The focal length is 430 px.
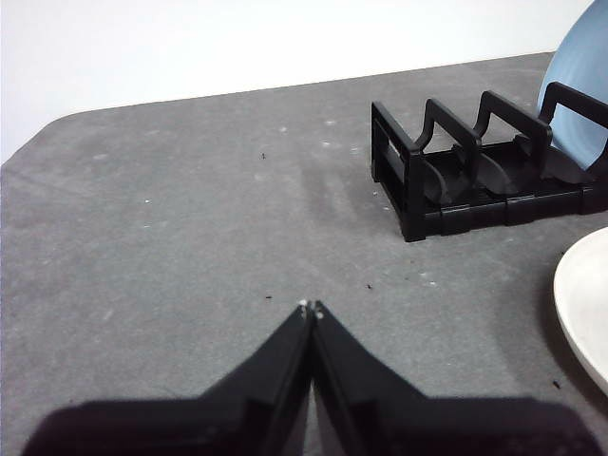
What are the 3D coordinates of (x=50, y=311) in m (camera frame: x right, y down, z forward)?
(-0.191, 0.061, 0.318)

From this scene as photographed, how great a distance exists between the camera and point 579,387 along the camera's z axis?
0.230 metres

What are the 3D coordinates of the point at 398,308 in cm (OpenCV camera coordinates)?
(5.8, 5.3, 28.9)

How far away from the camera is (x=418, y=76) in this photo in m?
0.716

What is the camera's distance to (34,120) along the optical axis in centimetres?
72.6

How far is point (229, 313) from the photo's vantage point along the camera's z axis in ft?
0.980

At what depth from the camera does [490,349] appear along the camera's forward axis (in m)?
0.256

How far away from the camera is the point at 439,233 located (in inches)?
13.83

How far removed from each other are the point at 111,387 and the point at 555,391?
250mm

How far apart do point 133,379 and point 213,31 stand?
1.929 ft

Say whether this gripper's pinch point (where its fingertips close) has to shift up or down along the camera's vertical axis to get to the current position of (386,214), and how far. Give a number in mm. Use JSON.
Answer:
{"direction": "up", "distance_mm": 43}

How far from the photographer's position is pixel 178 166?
19.95 inches

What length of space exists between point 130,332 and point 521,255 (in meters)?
0.284

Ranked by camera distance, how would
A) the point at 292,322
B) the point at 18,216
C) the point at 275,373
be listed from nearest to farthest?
the point at 275,373, the point at 292,322, the point at 18,216

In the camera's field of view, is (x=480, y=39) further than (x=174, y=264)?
Yes

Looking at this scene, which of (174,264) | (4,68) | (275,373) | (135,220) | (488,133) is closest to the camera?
(275,373)

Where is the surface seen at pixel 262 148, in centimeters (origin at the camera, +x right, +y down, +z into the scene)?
(-6.0, -9.9, 53.1)

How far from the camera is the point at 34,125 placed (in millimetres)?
731

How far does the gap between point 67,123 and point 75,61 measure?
10.1 centimetres

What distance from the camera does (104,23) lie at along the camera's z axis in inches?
26.13

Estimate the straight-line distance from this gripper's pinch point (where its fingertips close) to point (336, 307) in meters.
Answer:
0.174

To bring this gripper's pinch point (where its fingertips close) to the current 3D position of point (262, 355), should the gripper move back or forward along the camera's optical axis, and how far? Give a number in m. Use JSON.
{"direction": "back", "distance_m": 0.029}

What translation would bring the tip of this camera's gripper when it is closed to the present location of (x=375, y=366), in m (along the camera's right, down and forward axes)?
(0.012, -0.001, -0.034)

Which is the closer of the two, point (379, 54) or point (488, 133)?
point (488, 133)

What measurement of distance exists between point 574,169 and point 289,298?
267 millimetres

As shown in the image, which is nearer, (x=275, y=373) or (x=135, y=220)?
(x=275, y=373)

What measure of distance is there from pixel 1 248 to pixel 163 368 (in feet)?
0.797
